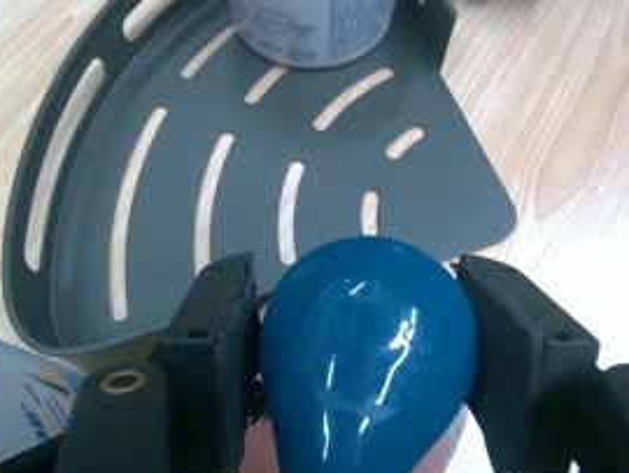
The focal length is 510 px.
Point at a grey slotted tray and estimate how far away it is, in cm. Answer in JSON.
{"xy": [446, 206], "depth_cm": 24.6}
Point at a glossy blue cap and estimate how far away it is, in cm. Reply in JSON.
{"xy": [369, 336], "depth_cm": 7.7}
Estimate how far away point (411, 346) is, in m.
0.077
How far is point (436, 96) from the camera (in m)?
0.268
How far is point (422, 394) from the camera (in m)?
0.076
